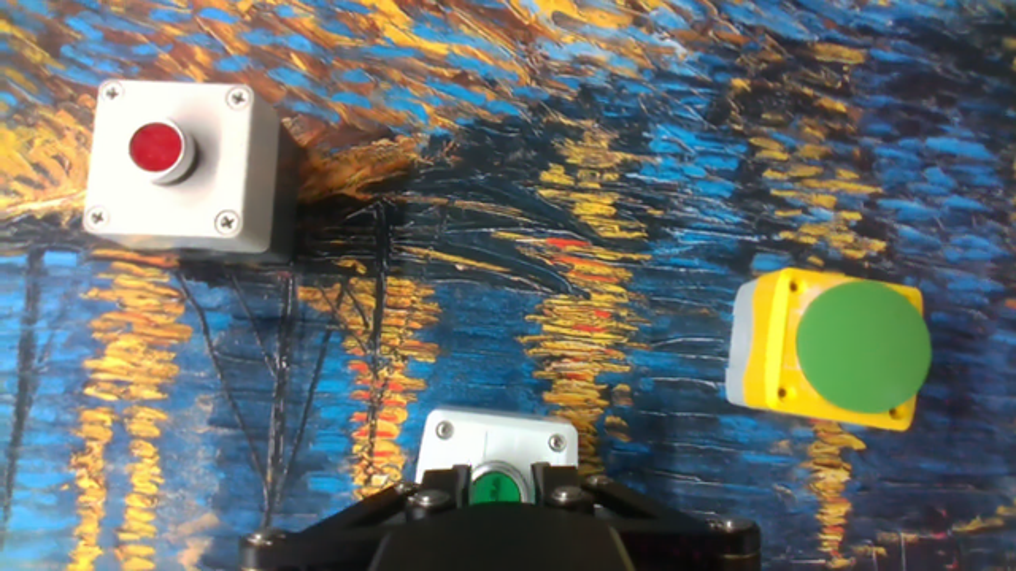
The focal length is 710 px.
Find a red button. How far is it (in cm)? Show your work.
Pixel: (156, 141)
Opposite edges: (134, 136), (178, 158)
Size in the image = √((178 − 134)² + (158 − 136)²) = 49 px
Physical size ≈ 2.2 cm
Depth = focal length × physical size ÷ size in the image = 710 × 2.2 ÷ 49 = 31.9 cm
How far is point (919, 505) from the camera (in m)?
0.399
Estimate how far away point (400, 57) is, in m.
0.430
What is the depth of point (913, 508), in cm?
39.9
